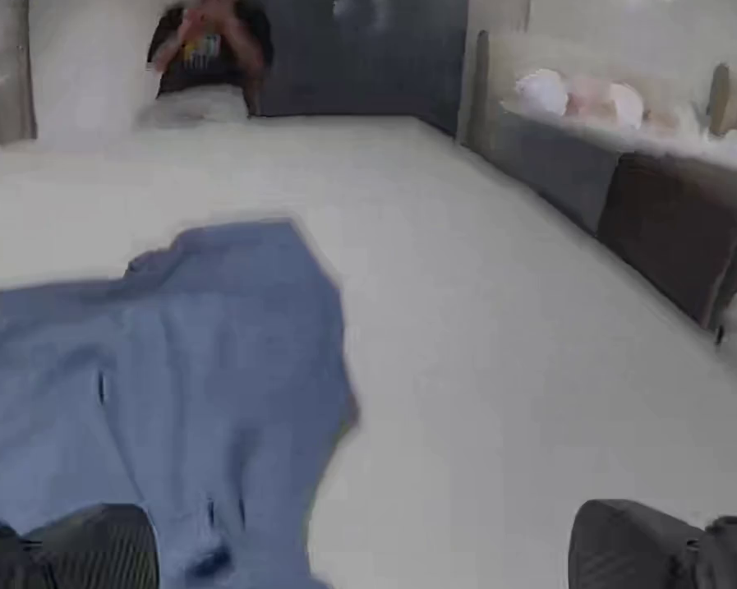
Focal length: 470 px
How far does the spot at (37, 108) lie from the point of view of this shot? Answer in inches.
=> 91.5 inches
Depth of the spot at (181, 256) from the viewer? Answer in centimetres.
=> 50.6 centimetres
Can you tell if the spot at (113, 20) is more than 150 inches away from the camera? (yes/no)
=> no
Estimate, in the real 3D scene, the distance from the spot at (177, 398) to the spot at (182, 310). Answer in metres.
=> 0.114 metres
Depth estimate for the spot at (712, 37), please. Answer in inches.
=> 113.8 inches
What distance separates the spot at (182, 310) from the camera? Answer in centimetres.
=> 40.9 centimetres
